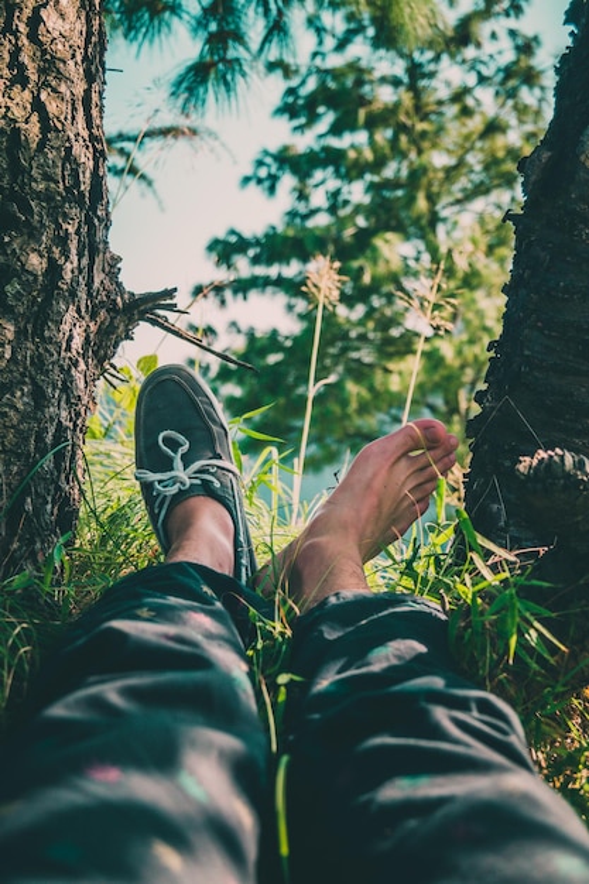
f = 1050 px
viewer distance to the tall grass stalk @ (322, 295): 1.34 m.
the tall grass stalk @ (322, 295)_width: 0.04 m.
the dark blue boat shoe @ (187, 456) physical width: 0.12 m.
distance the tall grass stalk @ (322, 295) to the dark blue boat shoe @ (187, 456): 0.29 m.
